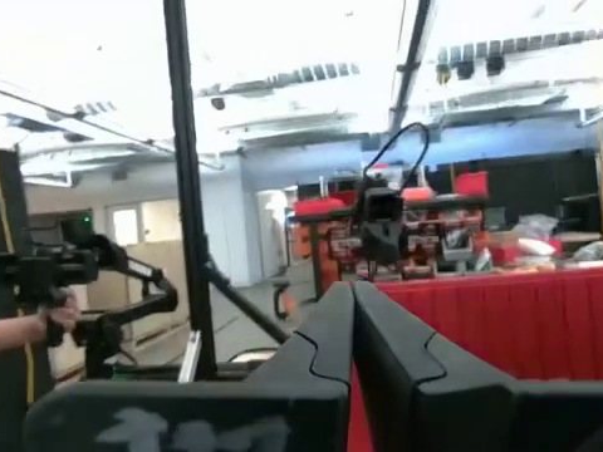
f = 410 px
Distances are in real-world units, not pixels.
A straight line from the spot at pixel x=269, y=156 to the spot at pixel x=364, y=244 would be 4.2 metres long.
The front-to-back separation from the spot at pixel x=47, y=365 back to the spot at pixel x=269, y=156 is 2.4 metres.
In camera coordinates, the spot at pixel x=445, y=145 has a depth of 4.2 metres.
The camera sees the spot at pixel x=476, y=280 at a depth of 0.5 metres.
The depth at the spot at pixel x=364, y=244 is 0.6 metres.
